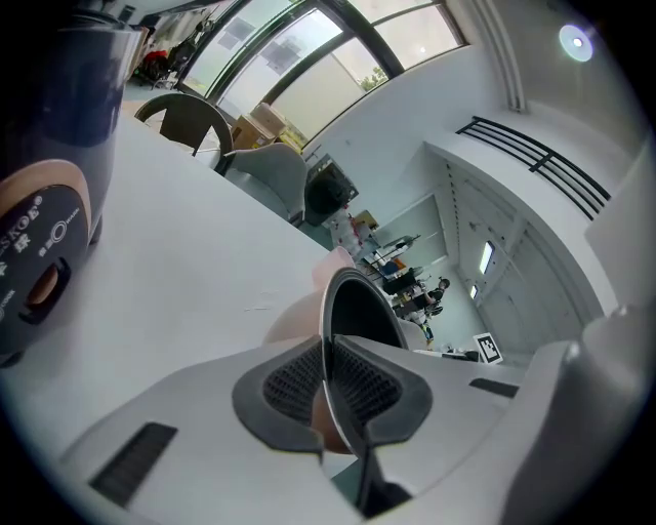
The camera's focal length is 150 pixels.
For the point at [393, 140] and the point at [272, 175], which is farther from the camera? -> The point at [393, 140].
Can you tell how far the point at [413, 184] is from the camera? Report lengths in m. No need to be exact. -> 4.9 m.
Is the camera closer to the point at [433, 326] than to the point at [400, 196]? -> No.
Give an estimate of the distance between the point at [188, 203] and the point at [433, 326]. Report lengths in m. No need to be exact. -> 10.4 m.
The point at [363, 150] and the point at [188, 203]: which is further from the camera? -> The point at [363, 150].
Quick check: how far is the point at [363, 150] from the point at [393, 140]? Report lengths in m. No need to be exact. -> 1.0 m.
